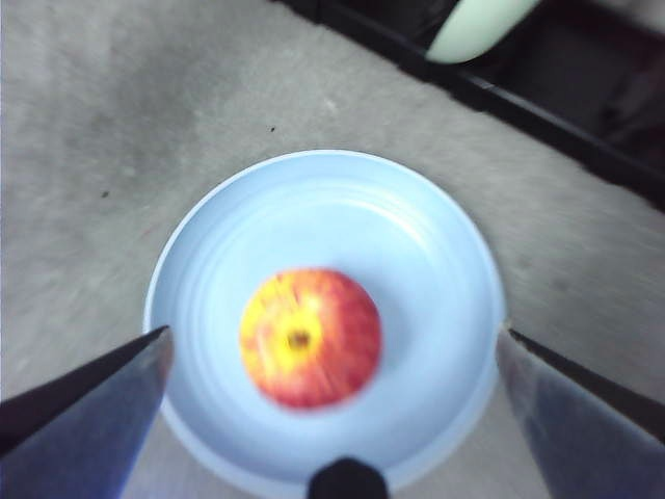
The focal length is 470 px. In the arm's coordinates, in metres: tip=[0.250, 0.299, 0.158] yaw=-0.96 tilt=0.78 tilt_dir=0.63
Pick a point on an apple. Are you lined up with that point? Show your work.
Apple: pixel (310, 337)
Spot straight below the gripper: (342, 380)
Error right in the image: about -0.015 m
Error up in the image: about 0.019 m
Image right, in the arm's axes = (cos(yaw), sin(yaw)) = (cos(-0.96), sin(-0.96)) = (0.574, -0.819)
Image up, in the arm's axes = (-sin(yaw), cos(yaw)) = (0.819, 0.574)
Move = error right * image right + error up * image up = -0.015 * (0.574, -0.819) + 0.019 * (0.819, 0.574) = (0.007, 0.023) m
Goal = tip + move = (0.250, 0.299) + (0.007, 0.023) = (0.257, 0.322) m
Length of the move = sqrt(0.007^2 + 0.023^2) = 0.024 m
Lined up (within 0.02 m)? 0.024 >= 0.02, so no
